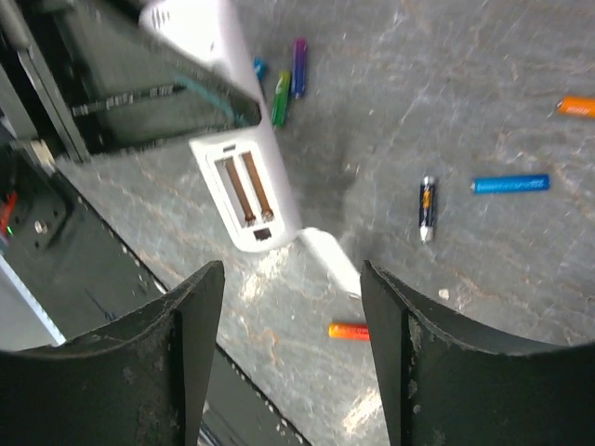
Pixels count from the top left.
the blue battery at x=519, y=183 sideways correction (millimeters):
right: 139
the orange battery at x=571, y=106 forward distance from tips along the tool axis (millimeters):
105
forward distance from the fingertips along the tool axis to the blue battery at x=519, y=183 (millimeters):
76
